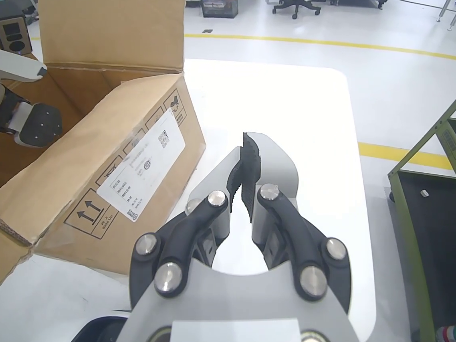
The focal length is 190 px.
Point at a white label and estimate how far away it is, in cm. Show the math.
Position in the image: (134, 182)
Edge pixels: (114, 207), (179, 129)
Size in pixels = sqrt((179 - 114)**2 + (207 - 129)**2) = 102 px
Physical size ~ 12.7 cm
Distance = focal length * physical size / size in pixels = 190 * 12.7 / 102 = 23.7 cm
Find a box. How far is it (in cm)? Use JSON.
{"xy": [80, 204], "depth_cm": 16.5}
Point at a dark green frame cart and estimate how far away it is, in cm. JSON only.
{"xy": [445, 223], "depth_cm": 69.5}
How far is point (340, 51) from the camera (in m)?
1.807
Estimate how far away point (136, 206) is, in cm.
22.8
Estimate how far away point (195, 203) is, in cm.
8.8
